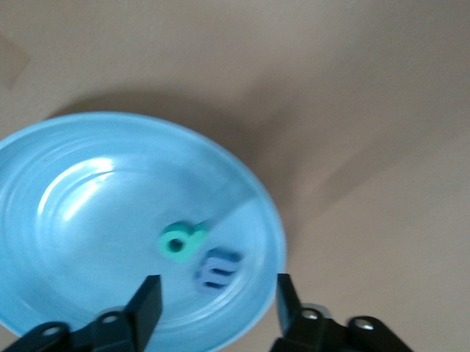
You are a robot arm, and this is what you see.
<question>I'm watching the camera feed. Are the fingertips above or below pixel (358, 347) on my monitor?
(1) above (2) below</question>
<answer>(1)</answer>
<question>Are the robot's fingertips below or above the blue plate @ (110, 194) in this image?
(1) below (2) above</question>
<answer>(1)</answer>
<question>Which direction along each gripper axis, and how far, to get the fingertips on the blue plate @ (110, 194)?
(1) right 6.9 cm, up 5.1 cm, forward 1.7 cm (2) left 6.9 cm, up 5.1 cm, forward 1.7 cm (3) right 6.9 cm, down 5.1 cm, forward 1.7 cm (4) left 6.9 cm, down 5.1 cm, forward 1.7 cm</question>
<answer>(2)</answer>
